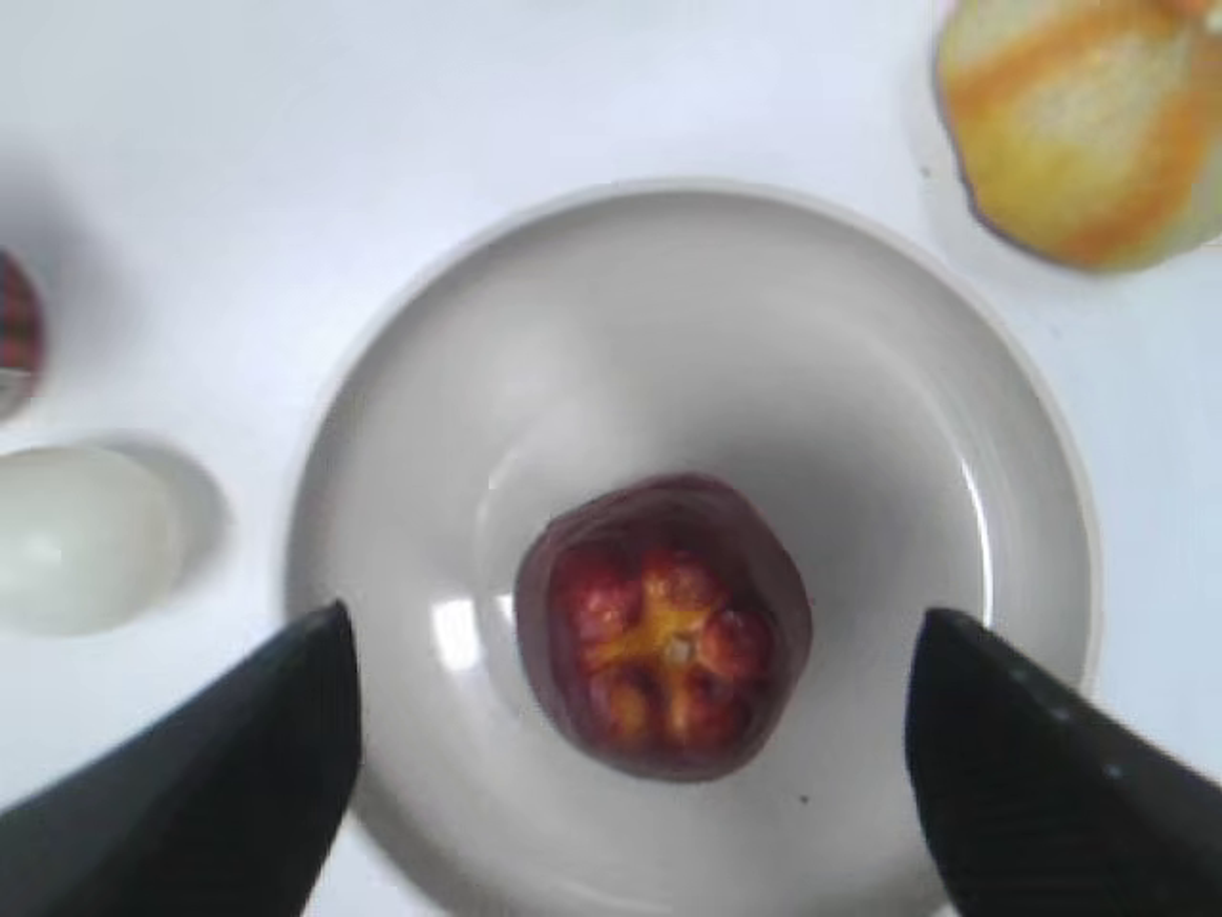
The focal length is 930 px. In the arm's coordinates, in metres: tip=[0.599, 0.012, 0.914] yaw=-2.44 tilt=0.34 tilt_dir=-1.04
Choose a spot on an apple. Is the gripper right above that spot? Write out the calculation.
Apple: pixel (663, 652)
Where the gripper would land: (609, 588)
Offset right in the picture ≈ 0.010 m
Offset up in the picture ≈ -0.011 m
Picture right, in the arm's axes = (cos(yaw), sin(yaw)) = (cos(-2.44), sin(-2.44)) = (-0.764, -0.645)
Picture up, in the arm's axes = (-sin(yaw), cos(yaw)) = (0.645, -0.764)
Move = offset right · picture right + offset up · picture up = 0.010 · (-0.764, -0.645) + (-0.011) · (0.645, -0.764) = (-0.015, 0.002) m
Goal = tip + move = (0.599, 0.012) + (-0.015, 0.002) = (0.584, 0.014) m
Length of the move = √((-0.015)² + 0.002²) = 0.015 m
Lined up (within 0.02 m)? 0.015 < 0.02, so yes
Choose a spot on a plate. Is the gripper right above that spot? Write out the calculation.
Plate: pixel (993, 440)
Where the gripper would land: (609, 588)
Offset right in the picture ≈ 0.112 m
Offset up in the picture ≈ 0.029 m
Picture right, in the arm's axes = (cos(yaw), sin(yaw)) = (cos(-2.44), sin(-2.44)) = (-0.764, -0.645)
Picture up, in the arm's axes = (-sin(yaw), cos(yaw)) = (0.645, -0.764)
Move = offset right · picture right + offset up · picture up = 0.112 · (-0.764, -0.645) + 0.029 · (0.645, -0.764) = (-0.067, -0.094) m
Goal = tip + move = (0.599, 0.012) + (-0.067, -0.094) = (0.532, -0.082) m
Length of the move = √((-0.067)² + (-0.094)²) = 0.115 m
Lined up (within 0.02 m)? 0.115 ≥ 0.02, so no
